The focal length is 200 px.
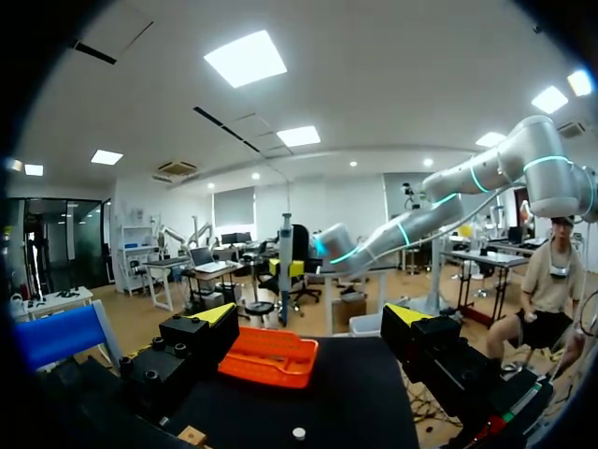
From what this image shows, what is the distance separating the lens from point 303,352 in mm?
491

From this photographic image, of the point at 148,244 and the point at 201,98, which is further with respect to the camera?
the point at 148,244

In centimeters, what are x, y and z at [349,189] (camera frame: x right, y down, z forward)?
(108.2, -116.6, 502.7)

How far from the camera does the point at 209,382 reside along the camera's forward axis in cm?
35.7

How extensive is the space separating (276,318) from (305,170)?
3430 mm

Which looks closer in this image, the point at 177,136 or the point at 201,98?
the point at 201,98

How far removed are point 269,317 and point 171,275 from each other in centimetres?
342.1

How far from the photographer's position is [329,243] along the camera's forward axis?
0.597 m

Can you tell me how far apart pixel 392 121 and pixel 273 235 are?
4176mm

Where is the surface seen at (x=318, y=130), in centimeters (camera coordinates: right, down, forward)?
(14.9, -159.3, 276.0)

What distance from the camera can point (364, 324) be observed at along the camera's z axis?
164.5cm

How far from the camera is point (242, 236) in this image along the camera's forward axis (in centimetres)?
563.2

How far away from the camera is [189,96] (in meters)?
1.448

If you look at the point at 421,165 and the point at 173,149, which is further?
the point at 421,165

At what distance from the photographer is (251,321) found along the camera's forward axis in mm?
2274

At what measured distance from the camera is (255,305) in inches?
77.29

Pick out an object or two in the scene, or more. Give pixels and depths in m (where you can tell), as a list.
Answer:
- stopper [299, 434]
- basket [269, 354]: 0.508 m

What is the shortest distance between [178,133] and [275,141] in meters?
1.596
